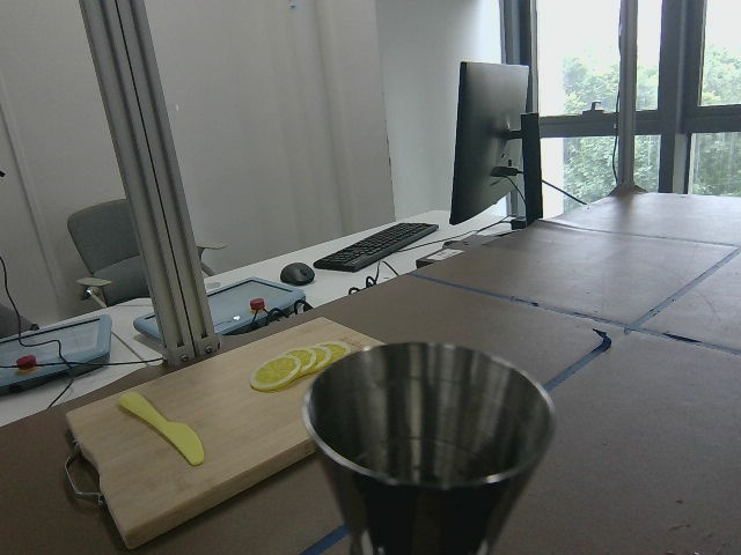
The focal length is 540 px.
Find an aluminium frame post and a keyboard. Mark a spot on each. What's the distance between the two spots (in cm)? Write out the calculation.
Aluminium frame post: at (151, 185), depth: about 62.3 cm
Keyboard: at (378, 246), depth: about 147.8 cm
Difference in the image plane: about 27.4 cm
Depth difference = 147.8 - 62.3 = 85.5 cm
Total distance = sqrt(difference in the image plane^2 + depth difference^2) = sqrt(27.4^2 + 85.5^2) = 89.8 cm
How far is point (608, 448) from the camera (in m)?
0.447
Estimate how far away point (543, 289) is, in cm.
81.1
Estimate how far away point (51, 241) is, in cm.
225.6
